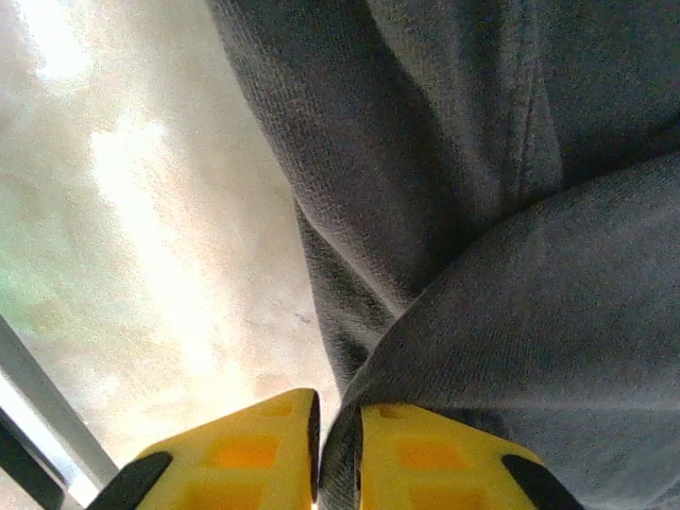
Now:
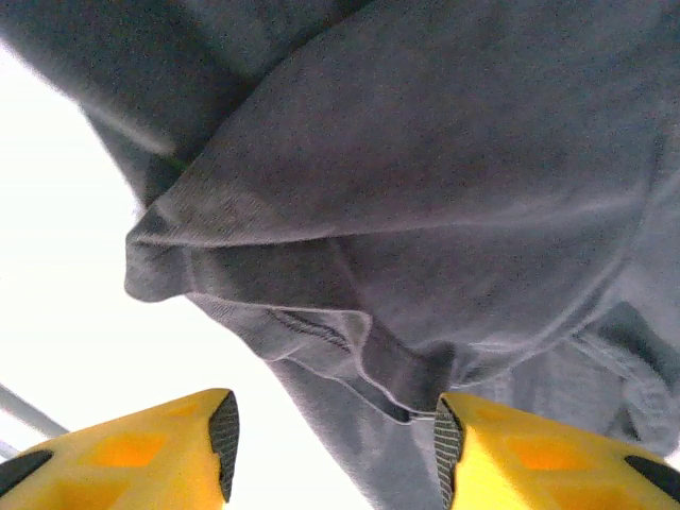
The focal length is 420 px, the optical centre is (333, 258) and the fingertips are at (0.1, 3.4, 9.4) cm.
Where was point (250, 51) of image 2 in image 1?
[480, 203]
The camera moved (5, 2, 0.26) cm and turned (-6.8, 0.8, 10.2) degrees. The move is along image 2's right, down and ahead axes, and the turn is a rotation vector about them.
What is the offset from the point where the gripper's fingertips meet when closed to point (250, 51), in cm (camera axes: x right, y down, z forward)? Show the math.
In image 1: (480, 203)
Lens distortion: small
Without the rotation = (480, 203) rotated by (6.8, -0.8, -10.2) degrees = (461, 126)
Shift in x = 461 - 250 = 211 px
Pixels from centre = 461 - 333 = 128 px
Depth = (focal length × move right - pixels from centre × move ahead) / shift = (420 × 5 - 128 × 0.26) / 211 = (2100 - 33.28) / 211 = 2066.72 / 211 = 9.8 cm
Right of the camera = (x - centre x) × depth / focal length = (250 - 333) × 9.8 / 420 = -1.9 cm
Down from the camera = (y - centre y) × depth / focal length = (51 - 258) × 9.8 / 420 = -4.8 cm
Offset = (right, down, depth) - fingertips = (-1.9, -4.8, 9.8) - (0.1, 3.4, 9.4) = (-2.0, -8.2, 0.4) cm
Between the fingers? no
